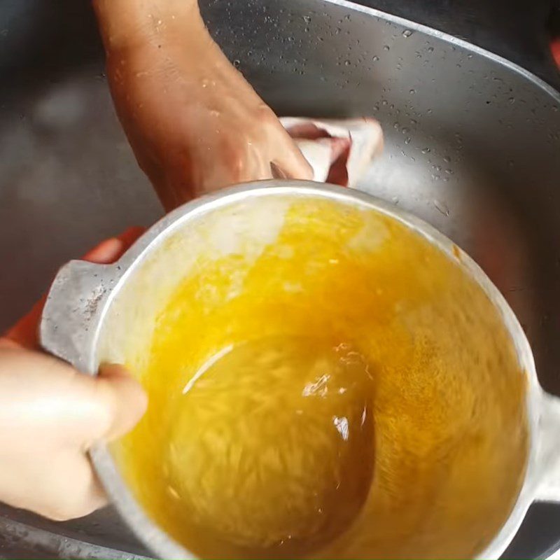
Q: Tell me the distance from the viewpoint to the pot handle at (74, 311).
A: Around 45.3 cm.
